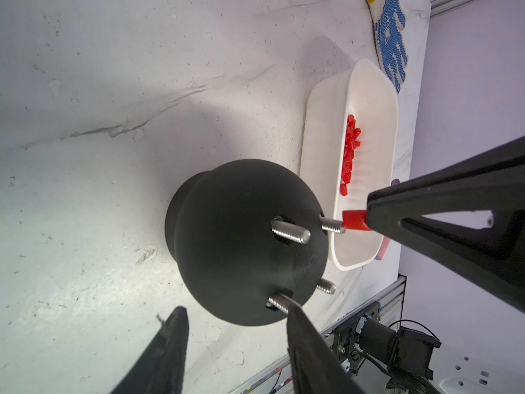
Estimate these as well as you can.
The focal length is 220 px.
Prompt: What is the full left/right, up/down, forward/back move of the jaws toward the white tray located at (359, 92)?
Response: Head 7.0 inches to the right, 2.6 inches up and 11.9 inches forward.

